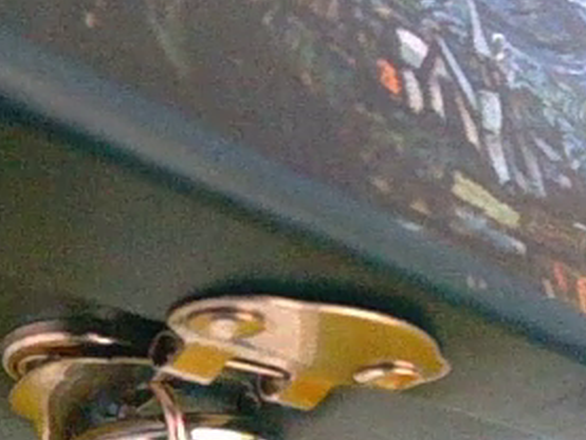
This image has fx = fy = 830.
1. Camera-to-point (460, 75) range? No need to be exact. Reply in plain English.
About 72 mm.
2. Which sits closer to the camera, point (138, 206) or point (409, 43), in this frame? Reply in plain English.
Should be point (138, 206).
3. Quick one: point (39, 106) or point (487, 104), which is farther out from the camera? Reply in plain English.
Point (487, 104).
